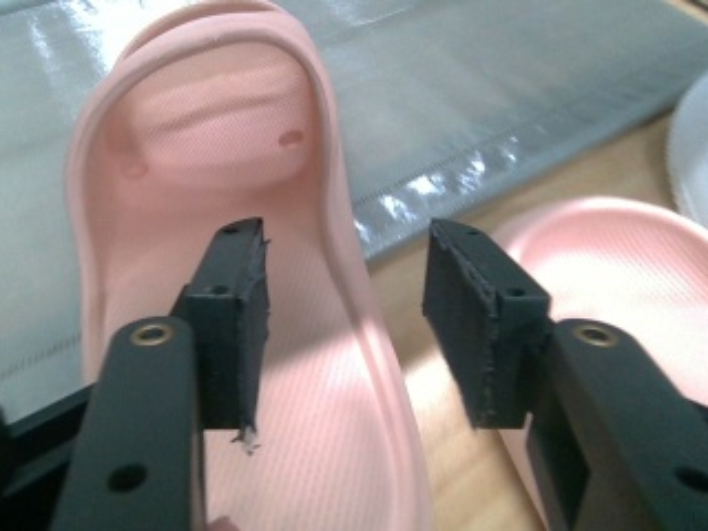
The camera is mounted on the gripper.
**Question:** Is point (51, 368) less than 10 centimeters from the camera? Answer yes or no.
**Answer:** no

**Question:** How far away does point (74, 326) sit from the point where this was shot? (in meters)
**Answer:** 0.168

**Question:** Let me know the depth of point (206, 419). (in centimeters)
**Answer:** 7.9

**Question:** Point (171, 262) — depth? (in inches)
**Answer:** 6.1

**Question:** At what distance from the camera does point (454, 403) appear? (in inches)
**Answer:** 6.7

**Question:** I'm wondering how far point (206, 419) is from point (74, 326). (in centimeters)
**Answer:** 11.8

